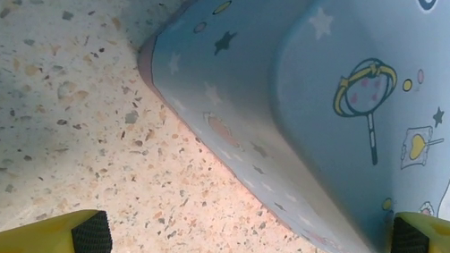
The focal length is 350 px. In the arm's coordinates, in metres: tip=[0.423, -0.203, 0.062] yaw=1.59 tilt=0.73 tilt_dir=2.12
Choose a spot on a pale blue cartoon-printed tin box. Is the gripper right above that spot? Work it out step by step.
Pale blue cartoon-printed tin box: pixel (346, 65)
Where the gripper would land: (164, 177)
Error right in the image ≈ 0.008 m
Error up in the image ≈ 0.044 m
Image right, in the arm's axes = (cos(yaw), sin(yaw)) = (cos(1.59), sin(1.59)) = (-0.019, 1.000)
Image up, in the arm's axes = (-sin(yaw), cos(yaw)) = (-1.000, -0.019)
Move = error right * image right + error up * image up = 0.008 * (-0.019, 1.000) + 0.044 * (-1.000, -0.019) = (-0.044, 0.007) m
Goal = tip + move = (0.423, -0.203) + (-0.044, 0.007) = (0.379, -0.196) m
Distance to move = sqrt((-0.044)^2 + 0.007^2) = 0.045 m
Lined up (within 0.02 m)? 0.045 >= 0.02, so no
